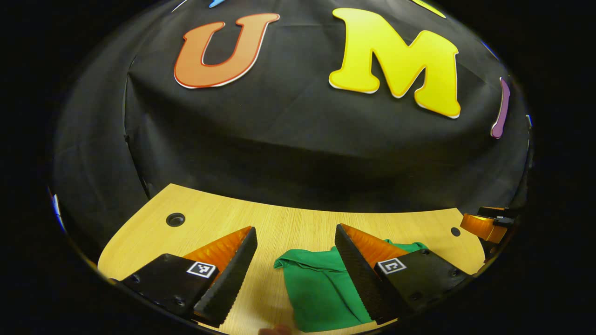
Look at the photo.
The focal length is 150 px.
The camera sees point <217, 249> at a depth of 9.0 cm.
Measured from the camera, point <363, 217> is 35.9 cm away.
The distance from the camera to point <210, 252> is 8.5 cm.
